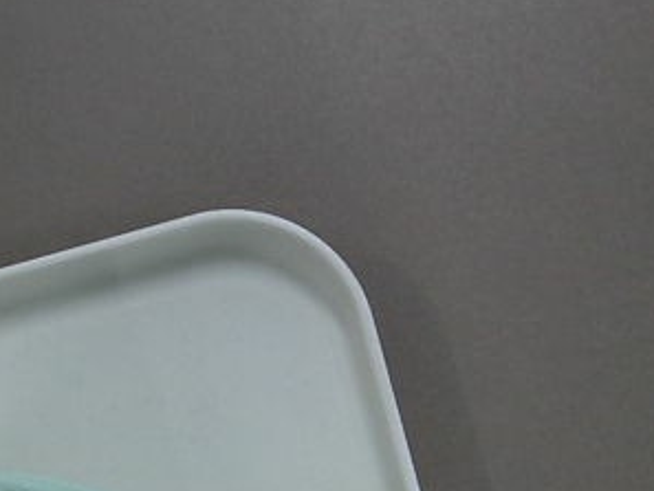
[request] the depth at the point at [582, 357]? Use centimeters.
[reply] 25.3
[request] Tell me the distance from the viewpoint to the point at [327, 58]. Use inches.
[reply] 10.5
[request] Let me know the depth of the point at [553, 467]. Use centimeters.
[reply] 24.8
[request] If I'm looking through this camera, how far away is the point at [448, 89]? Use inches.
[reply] 10.5
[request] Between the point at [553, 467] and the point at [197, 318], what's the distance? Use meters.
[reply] 0.093
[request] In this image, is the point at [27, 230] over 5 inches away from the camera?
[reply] yep
